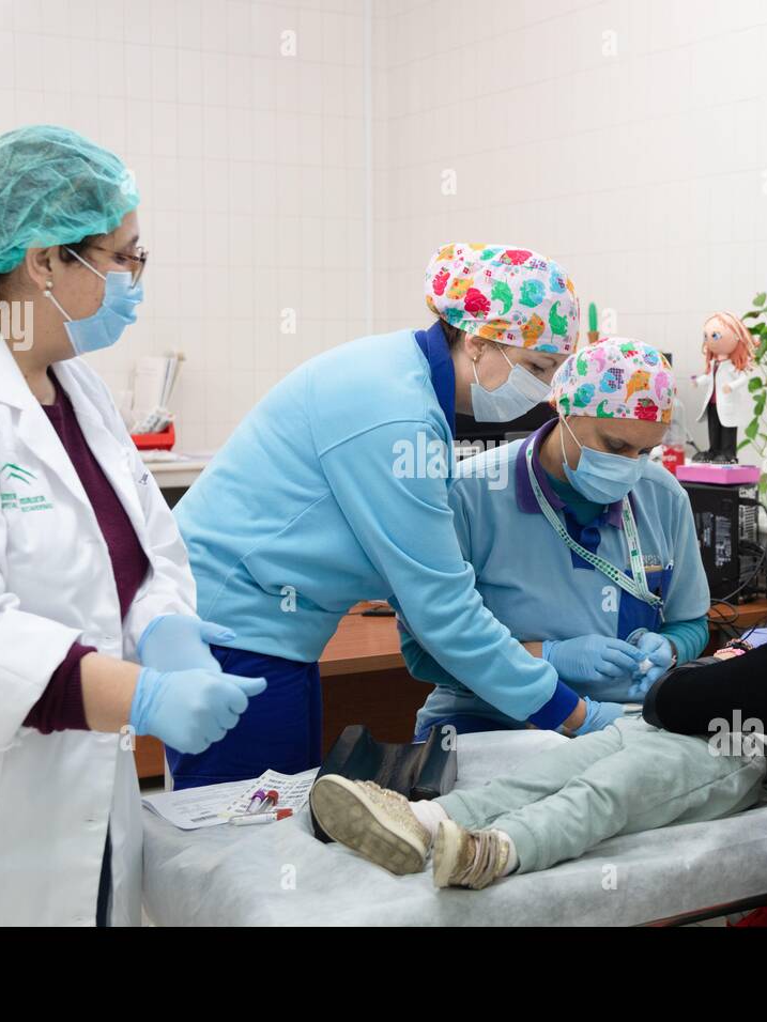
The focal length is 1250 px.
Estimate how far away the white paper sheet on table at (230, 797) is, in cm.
200.0
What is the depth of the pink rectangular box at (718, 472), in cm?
385.7
